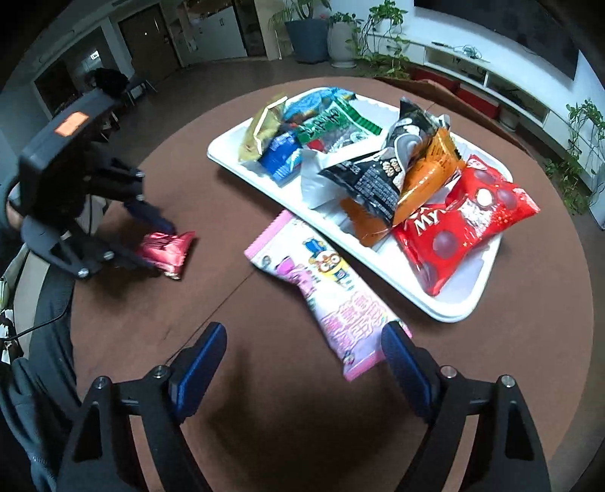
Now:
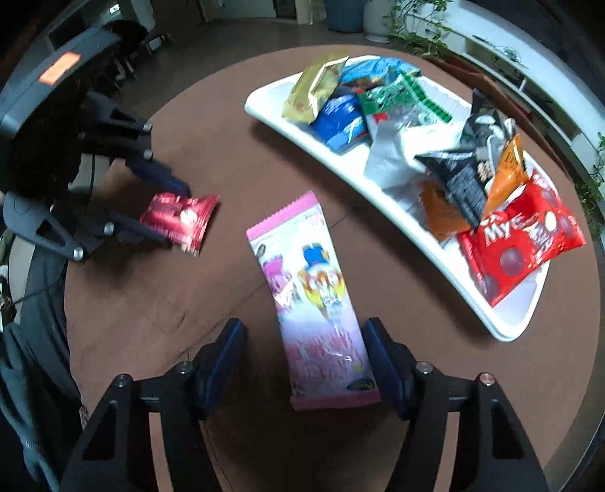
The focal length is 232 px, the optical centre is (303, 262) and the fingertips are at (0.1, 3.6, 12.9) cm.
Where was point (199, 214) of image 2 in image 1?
[179, 247]
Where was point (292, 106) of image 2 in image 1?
[245, 148]
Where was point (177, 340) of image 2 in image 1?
[163, 349]
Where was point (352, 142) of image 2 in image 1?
[294, 170]
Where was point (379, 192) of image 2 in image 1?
[310, 210]
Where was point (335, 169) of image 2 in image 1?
[277, 198]
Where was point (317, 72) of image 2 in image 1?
[261, 115]
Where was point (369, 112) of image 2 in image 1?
[304, 141]
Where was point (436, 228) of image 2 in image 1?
[367, 231]
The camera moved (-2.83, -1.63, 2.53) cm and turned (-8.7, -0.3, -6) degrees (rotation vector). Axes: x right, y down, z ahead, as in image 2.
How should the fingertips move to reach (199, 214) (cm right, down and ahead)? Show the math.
In image 1: (179, 247)
Lens distortion: too large to triangulate
Estimated depth ≈ 13.7 cm
Right of the camera ≈ -6.8 cm
Down from the camera ≈ -3.1 cm
From the fingertips = (right, down, depth) - fingertips = (-6.8, -3.1, 13.7) - (0.1, 3.6, 12.9) = (-6.9, -6.7, 0.8) cm
Between the fingers? no
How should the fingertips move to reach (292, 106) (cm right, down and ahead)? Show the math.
In image 1: (245, 148)
Lens distortion: too large to triangulate
Estimated depth ≈ 13.8 cm
Right of the camera ≈ -0.8 cm
Down from the camera ≈ -11.1 cm
From the fingertips = (right, down, depth) - fingertips = (-0.8, -11.1, 13.8) - (0.1, 3.6, 12.9) = (-0.9, -14.7, 0.9) cm
Between the fingers? no
